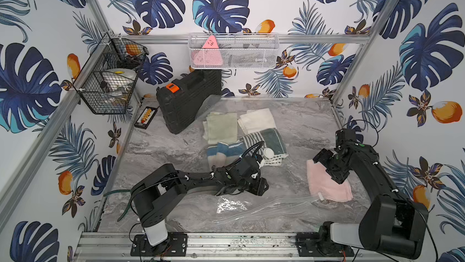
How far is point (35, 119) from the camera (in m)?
0.588
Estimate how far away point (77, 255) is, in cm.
74.5
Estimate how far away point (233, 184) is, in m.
0.650
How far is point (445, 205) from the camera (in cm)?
61.9
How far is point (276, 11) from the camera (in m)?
0.870
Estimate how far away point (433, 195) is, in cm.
65.9
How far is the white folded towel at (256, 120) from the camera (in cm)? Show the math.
Physical size ≈ 19.2 cm
Edge pixels: (238, 123), (273, 117)
Size in pixels = √((273 − 238)² + (123 − 117)²) = 36 px
Focal length ≈ 210 px
Depth = focal length × physical size ÷ size in pixels = 210 × 19.2 ÷ 36 = 112.0 cm
